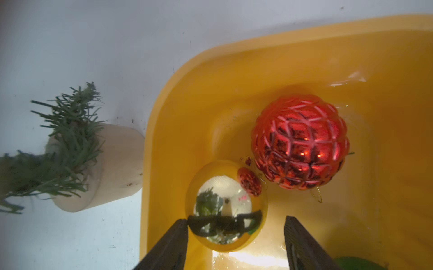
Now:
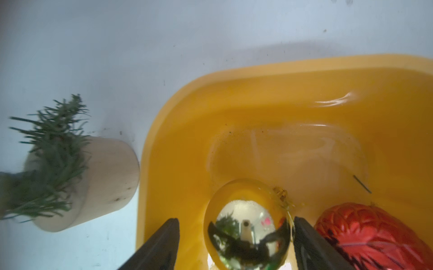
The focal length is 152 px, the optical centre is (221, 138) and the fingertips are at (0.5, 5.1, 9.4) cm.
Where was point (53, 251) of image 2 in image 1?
[72, 232]
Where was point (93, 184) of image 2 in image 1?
[107, 168]
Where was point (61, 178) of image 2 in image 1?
[78, 161]
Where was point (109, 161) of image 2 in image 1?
[122, 146]
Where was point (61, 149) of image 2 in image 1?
[77, 133]
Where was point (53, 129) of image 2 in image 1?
[70, 114]
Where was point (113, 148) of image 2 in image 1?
[125, 134]
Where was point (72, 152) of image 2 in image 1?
[87, 136]
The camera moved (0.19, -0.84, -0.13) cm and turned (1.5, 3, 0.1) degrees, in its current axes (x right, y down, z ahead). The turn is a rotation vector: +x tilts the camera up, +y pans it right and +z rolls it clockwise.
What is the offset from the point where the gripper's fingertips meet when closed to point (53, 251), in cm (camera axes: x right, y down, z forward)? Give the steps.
In image 1: (72, 232)
Lens distortion: small
Corrected for the turn = (72, 232) rotated by (-1.5, -3, -0.1) degrees = (53, 243)
Parallax in y = 243 - 251 = -8 px, too small to triangulate
Depth by eye ~ 17.9 cm
Right of the camera ~ -19.9 cm
Down from the camera ~ 12.5 cm
From the fingertips = (right, down, depth) - fingertips = (-19.9, 12.5, 17.9) - (0.5, 5.1, 9.4) = (-20.4, 7.4, 8.5) cm
Between the fingers? no
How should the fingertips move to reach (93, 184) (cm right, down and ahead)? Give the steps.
In image 1: (107, 168)
Lens distortion: small
Corrected for the turn = (107, 168) rotated by (-1.5, -3, -0.1) degrees = (93, 174)
Parallax in y = 174 - 184 = -10 px
Pixels from centre = 174 - 138 = 36 px
Depth = (focal length * move down - pixels from centre * move ahead) / parallax = (152 * (-0.84) - 36 * (-0.13)) / (-10) = (-127.68 - (-4.68)) / (-10) = -123 / (-10) = 12.3 cm
Right of the camera ~ -10.5 cm
Down from the camera ~ 3.6 cm
From the fingertips = (right, down, depth) - fingertips = (-10.5, 3.6, 12.3) - (0.5, 5.1, 9.4) = (-11.0, -1.5, 2.9) cm
Between the fingers? no
